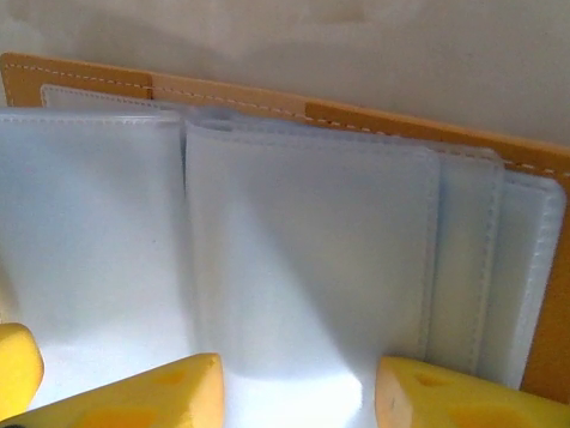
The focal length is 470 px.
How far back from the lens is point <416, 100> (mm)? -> Approximately 80 mm.
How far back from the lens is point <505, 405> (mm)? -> Approximately 70 mm.
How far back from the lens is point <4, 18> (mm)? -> Approximately 147 mm.
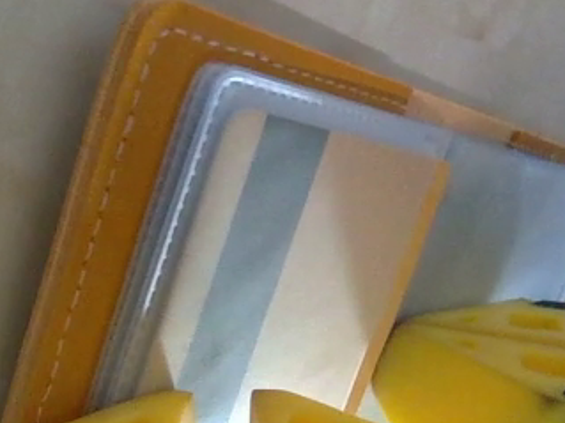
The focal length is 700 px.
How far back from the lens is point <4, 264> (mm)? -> Approximately 77 mm.
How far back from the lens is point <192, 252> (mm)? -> Approximately 85 mm.
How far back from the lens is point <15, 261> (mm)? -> Approximately 78 mm.
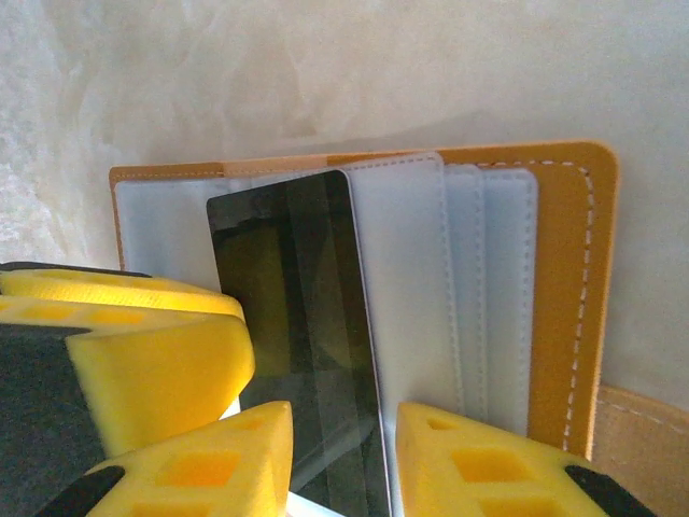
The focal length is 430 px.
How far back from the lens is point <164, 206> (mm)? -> Approximately 143 mm.
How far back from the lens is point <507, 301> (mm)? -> Approximately 76 mm.
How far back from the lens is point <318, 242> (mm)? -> Approximately 97 mm.
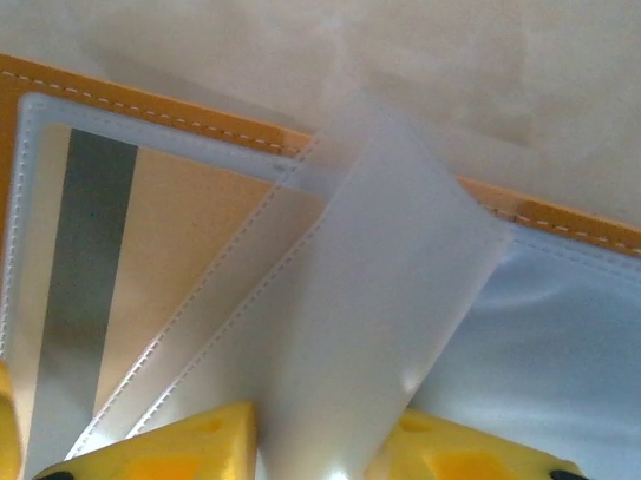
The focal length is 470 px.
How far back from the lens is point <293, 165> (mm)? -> Approximately 84 mm.
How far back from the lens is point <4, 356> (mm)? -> Approximately 103 mm.
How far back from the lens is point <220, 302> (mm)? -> Approximately 88 mm.
